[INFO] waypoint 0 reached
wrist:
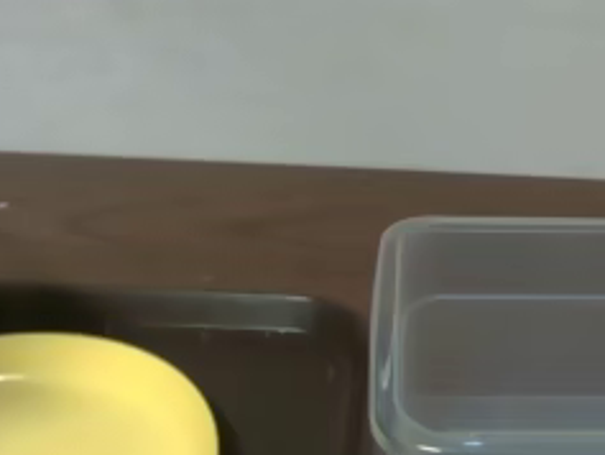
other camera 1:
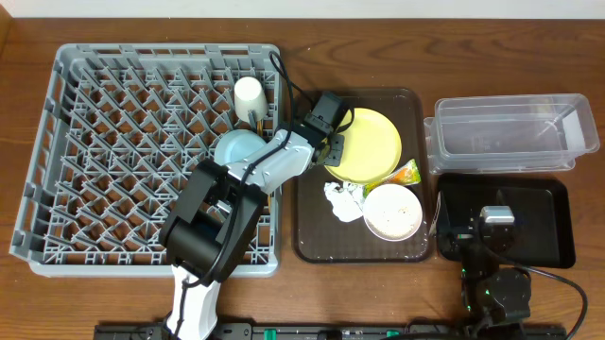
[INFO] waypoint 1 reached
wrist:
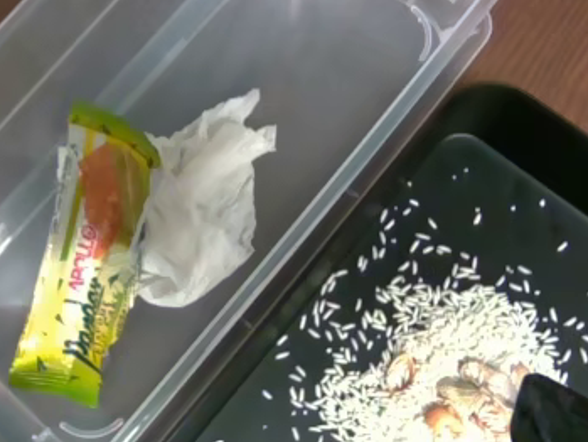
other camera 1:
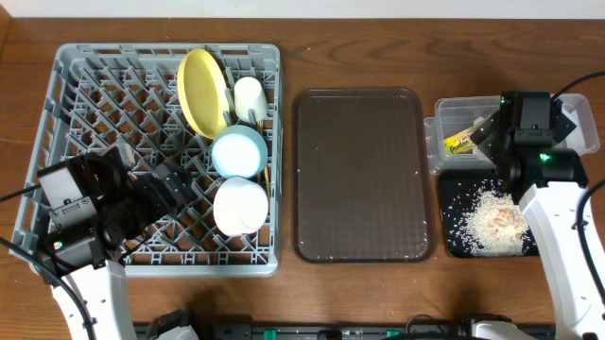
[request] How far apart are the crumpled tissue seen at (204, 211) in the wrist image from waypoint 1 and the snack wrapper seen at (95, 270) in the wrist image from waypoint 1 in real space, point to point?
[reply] Measured in 3D, the distance from the crumpled tissue seen at (204, 211) in the wrist image from waypoint 1 to the snack wrapper seen at (95, 270) in the wrist image from waypoint 1 is 56 millimetres.
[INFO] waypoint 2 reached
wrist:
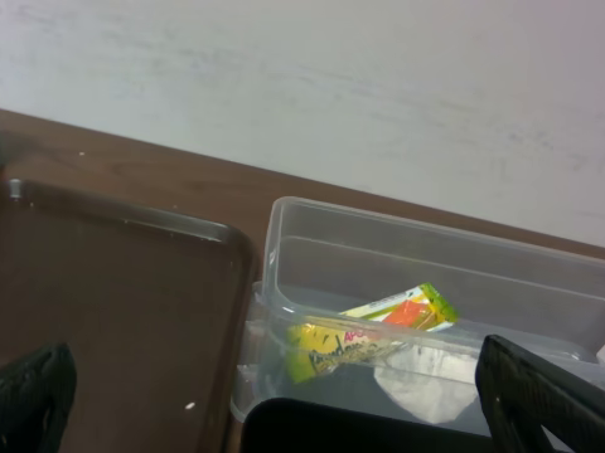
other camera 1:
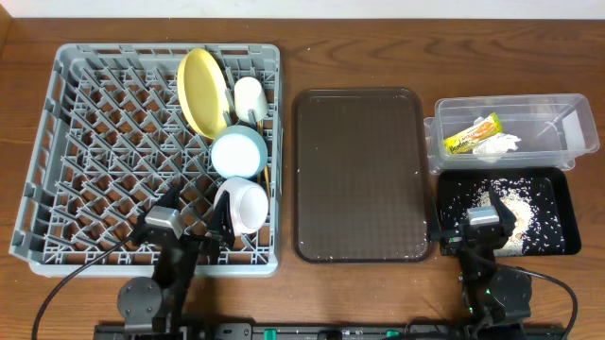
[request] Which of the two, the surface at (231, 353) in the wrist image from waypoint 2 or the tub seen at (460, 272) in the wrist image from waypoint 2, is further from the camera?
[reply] In terms of distance to the camera, between the surface at (231, 353) in the wrist image from waypoint 2 and the tub seen at (460, 272) in the wrist image from waypoint 2 the larger belongs to the tub seen at (460, 272) in the wrist image from waypoint 2.
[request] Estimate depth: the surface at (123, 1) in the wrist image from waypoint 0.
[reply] The camera sees the surface at (123, 1) in the wrist image from waypoint 0 at a depth of 604 millimetres.
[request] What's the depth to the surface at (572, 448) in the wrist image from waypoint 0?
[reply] The surface at (572, 448) in the wrist image from waypoint 0 appears at a camera distance of 211 millimetres.
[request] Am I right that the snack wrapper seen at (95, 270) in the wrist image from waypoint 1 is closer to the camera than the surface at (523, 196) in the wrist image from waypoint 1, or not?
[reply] Yes
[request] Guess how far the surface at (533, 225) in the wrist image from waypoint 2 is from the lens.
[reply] The camera depth at the surface at (533, 225) in the wrist image from waypoint 2 is 661 millimetres.
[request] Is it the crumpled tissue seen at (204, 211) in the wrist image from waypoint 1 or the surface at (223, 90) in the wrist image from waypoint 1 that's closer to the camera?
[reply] Between the crumpled tissue seen at (204, 211) in the wrist image from waypoint 1 and the surface at (223, 90) in the wrist image from waypoint 1, the one that comes first in depth is the crumpled tissue seen at (204, 211) in the wrist image from waypoint 1.
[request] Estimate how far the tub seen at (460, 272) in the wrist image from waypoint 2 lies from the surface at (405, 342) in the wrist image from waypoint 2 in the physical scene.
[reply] The 3D distance between the surface at (405, 342) in the wrist image from waypoint 2 and the tub seen at (460, 272) in the wrist image from waypoint 2 comes to 134 millimetres.
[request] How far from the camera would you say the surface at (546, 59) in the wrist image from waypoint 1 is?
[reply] In camera coordinates, the surface at (546, 59) in the wrist image from waypoint 1 has a depth of 308 millimetres.
